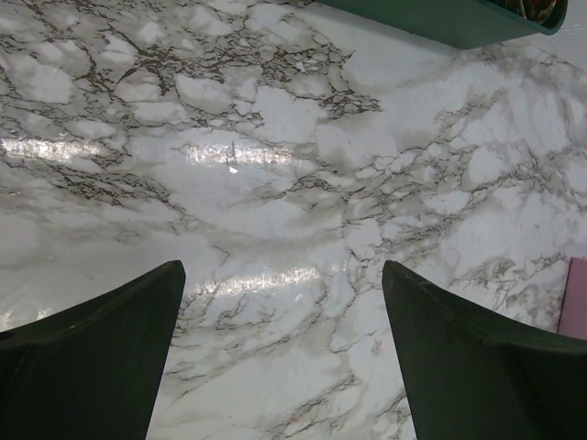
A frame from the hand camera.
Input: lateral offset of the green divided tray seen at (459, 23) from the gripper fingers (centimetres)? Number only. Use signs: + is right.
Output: 14.6
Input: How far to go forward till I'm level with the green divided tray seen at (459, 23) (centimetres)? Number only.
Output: 24.4
